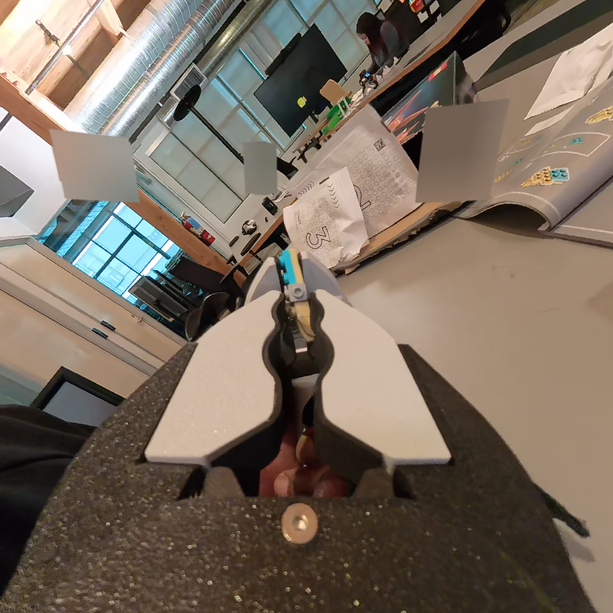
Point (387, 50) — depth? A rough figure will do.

3097 millimetres.

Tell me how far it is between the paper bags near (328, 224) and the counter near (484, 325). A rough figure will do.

278 millimetres.

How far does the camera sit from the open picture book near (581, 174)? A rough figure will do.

219 millimetres.

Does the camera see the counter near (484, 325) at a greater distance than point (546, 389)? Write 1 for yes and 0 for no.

1

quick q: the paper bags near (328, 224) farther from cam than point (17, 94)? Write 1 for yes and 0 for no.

0

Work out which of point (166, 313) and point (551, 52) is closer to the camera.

Point (551, 52).

